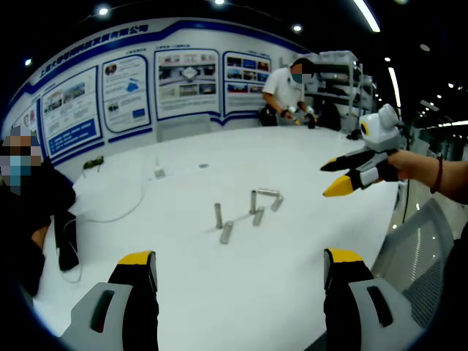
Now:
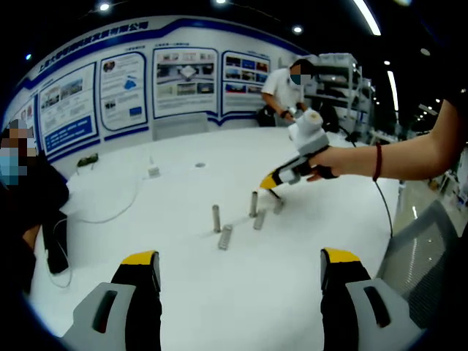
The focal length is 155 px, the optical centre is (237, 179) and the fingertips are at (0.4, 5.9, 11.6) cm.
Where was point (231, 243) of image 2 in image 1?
[232, 238]
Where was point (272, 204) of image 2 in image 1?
[270, 201]
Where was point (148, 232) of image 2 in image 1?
[155, 230]
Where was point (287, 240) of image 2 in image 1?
[285, 235]
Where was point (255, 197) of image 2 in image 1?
[254, 196]
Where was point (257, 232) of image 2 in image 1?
[257, 228]
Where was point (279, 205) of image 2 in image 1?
[277, 203]
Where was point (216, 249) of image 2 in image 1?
[217, 245]
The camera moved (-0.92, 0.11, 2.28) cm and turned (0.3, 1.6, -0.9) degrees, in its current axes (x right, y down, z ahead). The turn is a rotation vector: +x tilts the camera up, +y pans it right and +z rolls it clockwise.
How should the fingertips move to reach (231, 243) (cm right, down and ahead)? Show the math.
In image 1: (232, 238)
Lens distortion: small
Without the rotation = (232, 238) rotated by (-0.3, -1.6, 0.9) degrees = (227, 239)
Disparity in x = 227 - 231 = -4 px, too small to triangulate
Depth ≈ 26.0 cm
Right of the camera ≈ -1.0 cm
Down from the camera ≈ 11.4 cm
Offset = (right, down, depth) - fingertips = (-1.0, 11.4, 26.0) - (0.4, 5.9, 11.6) = (-1.4, 5.5, 14.4) cm
If I closed now, would that point be between the fingertips? no
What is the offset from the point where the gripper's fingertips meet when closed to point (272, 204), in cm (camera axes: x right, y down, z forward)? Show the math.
In image 1: (270, 201)
Lens distortion: small
Without the rotation = (270, 201) rotated by (-0.3, -1.6, 0.9) degrees = (265, 202)
Disparity in x = 265 - 272 = -7 px, too small to triangulate
Depth ≈ 36.1 cm
Right of the camera ≈ 8.4 cm
Down from the camera ≈ 6.0 cm
Offset = (right, down, depth) - fingertips = (8.4, 6.0, 36.1) - (0.4, 5.9, 11.6) = (8.0, 0.1, 24.5) cm
If I closed now, would that point be between the fingertips? no
